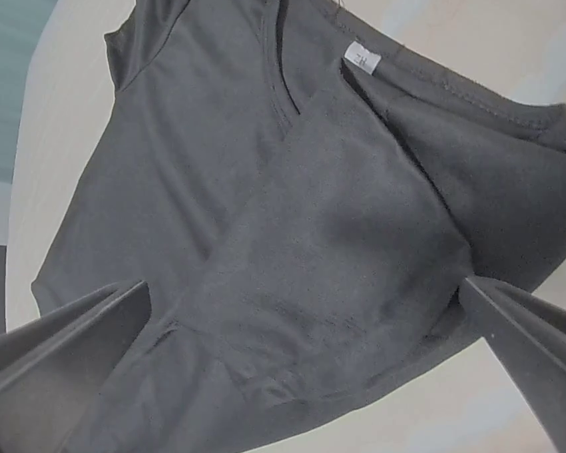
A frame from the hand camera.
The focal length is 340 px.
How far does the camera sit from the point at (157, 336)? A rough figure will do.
252 millimetres
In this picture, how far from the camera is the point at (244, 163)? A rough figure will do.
200 millimetres
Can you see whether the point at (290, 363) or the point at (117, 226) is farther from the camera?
the point at (117, 226)
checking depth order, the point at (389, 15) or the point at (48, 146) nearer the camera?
the point at (389, 15)
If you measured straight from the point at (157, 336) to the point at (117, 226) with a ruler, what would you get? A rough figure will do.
118 millimetres
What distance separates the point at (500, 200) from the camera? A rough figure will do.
110 millimetres
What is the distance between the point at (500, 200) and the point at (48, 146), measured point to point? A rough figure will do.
732 millimetres
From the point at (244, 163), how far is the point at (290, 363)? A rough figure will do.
110 millimetres
